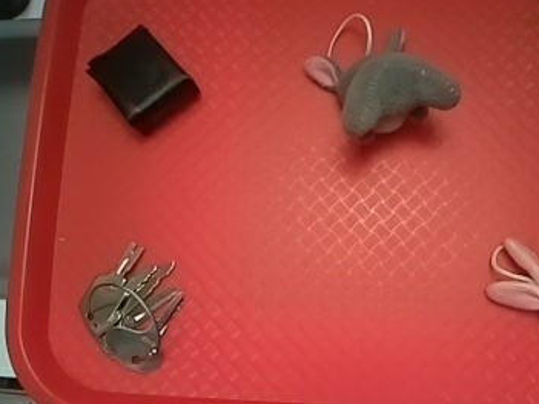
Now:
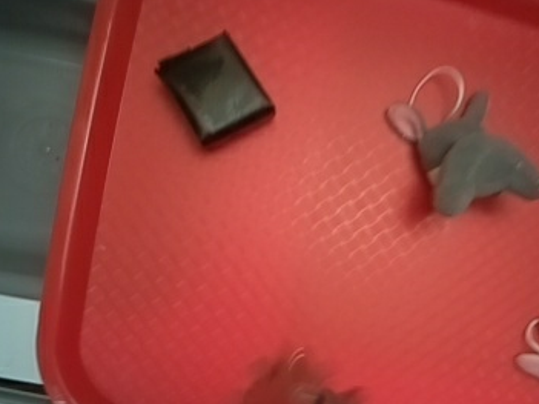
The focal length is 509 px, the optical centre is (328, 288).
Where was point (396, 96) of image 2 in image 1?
[312, 52]
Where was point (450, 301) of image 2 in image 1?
[401, 239]
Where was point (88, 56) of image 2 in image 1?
[34, 74]
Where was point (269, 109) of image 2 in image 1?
[188, 83]
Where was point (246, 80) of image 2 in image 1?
[163, 61]
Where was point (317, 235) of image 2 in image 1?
[254, 195]
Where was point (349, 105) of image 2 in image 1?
[268, 71]
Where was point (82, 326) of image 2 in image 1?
[50, 312]
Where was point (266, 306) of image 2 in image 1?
[214, 270]
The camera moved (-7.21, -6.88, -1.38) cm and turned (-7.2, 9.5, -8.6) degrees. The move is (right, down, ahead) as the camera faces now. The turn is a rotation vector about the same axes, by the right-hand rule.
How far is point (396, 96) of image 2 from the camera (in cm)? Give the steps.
In image 1: (312, 52)
Lens distortion: small
With the camera's turn undone = (312, 52) rotated by (7.2, -9.5, 8.6) degrees = (266, -41)
Parallax in y = -41 - 96 = -137 px
Pixels from centre = -41 - 288 = -329 px
Depth = (focal length * move down - pixels from centre * move ahead) / parallax = (509 * (-6.88) - (-329) * (-1.38)) / (-137) = (-3501.92 - 454.02) / (-137) = -3955.94 / (-137) = 28.9 cm
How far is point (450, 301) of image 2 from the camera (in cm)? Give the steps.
In image 1: (401, 239)
Lens distortion: small
With the camera's turn undone = (401, 239) rotated by (7.2, -9.5, 8.6) degrees = (328, 180)
Parallax in x = 328 - 450 = -122 px
Pixels from centre = 328 - 328 = 0 px
Depth = (focal length * move right - pixels from centre * move ahead) / parallax = (509 * (-7.21) - 0 * (-1.38)) / (-122) = (-3669.89 - 0) / (-122) = -3669.89 / (-122) = 30.1 cm
